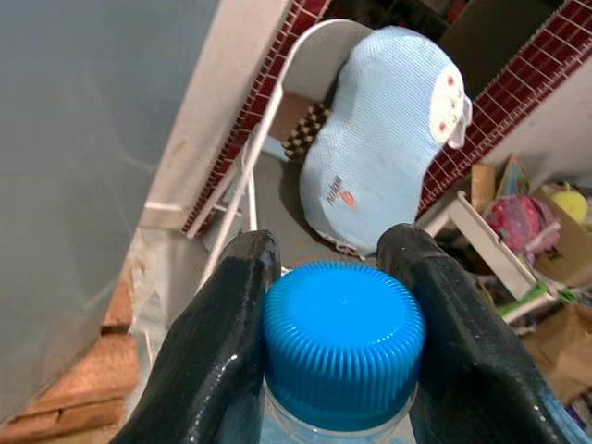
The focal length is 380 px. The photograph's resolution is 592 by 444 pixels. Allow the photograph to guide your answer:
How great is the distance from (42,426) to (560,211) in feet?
5.119

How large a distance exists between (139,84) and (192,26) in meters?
0.065

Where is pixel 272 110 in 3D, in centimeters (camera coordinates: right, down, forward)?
(-4.7, -22.2, 76.2)

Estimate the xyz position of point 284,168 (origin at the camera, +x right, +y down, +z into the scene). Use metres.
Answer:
(-0.026, -0.119, 0.880)

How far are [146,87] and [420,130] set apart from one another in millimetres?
620

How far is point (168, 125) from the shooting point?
34.8 centimetres

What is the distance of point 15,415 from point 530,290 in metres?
1.382

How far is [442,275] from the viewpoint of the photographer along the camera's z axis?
7.3cm

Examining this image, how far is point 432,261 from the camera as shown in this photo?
0.252ft

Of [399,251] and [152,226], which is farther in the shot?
[152,226]

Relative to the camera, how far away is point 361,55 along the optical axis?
2.363 feet

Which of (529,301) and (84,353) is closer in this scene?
(84,353)

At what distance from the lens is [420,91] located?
0.761m

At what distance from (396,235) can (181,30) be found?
26.9 centimetres

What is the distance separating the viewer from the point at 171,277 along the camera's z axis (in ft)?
3.315

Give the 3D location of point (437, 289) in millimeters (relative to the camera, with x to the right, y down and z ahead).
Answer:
(26, 13, 70)

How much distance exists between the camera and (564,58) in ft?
3.833

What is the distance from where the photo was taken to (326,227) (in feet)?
2.414

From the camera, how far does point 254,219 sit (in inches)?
28.10

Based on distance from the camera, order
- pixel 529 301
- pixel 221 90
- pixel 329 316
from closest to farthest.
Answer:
pixel 329 316 → pixel 221 90 → pixel 529 301

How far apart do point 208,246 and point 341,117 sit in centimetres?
58.9

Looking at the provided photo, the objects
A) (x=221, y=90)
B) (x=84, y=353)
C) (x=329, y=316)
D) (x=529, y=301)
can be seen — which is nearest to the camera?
(x=329, y=316)

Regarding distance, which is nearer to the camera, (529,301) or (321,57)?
(321,57)
